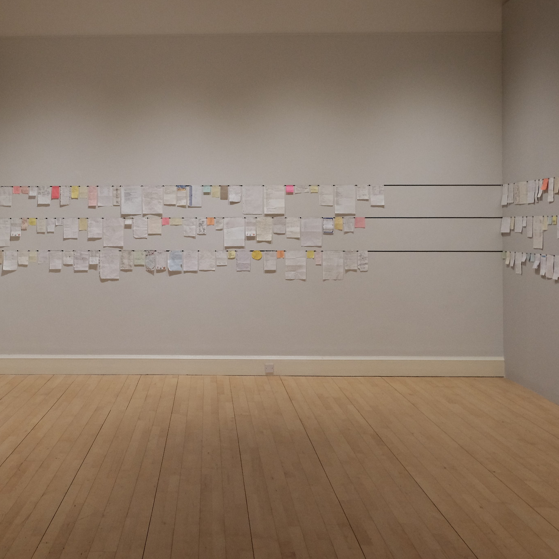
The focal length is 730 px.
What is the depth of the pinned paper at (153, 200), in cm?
750.0
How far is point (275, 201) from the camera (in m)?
7.446
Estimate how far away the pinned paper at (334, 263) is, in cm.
756.7
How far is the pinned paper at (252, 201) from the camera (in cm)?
746.2
